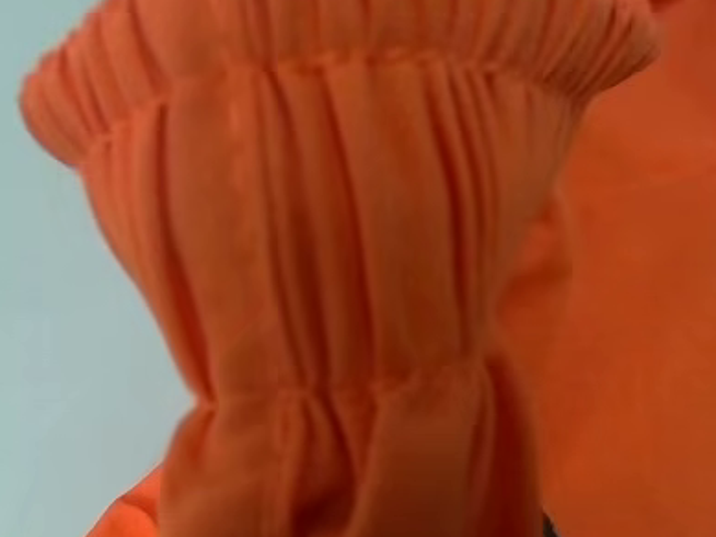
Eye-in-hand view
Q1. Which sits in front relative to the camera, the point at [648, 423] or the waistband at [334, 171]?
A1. waistband at [334, 171]

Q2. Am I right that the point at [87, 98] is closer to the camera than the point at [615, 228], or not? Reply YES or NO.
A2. YES

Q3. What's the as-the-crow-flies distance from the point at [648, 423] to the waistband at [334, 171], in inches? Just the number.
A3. 5.9

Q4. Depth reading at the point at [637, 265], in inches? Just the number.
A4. 8.3

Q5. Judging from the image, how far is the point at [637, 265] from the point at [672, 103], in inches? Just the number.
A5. 2.2

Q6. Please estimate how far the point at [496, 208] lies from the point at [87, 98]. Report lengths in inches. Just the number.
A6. 1.7

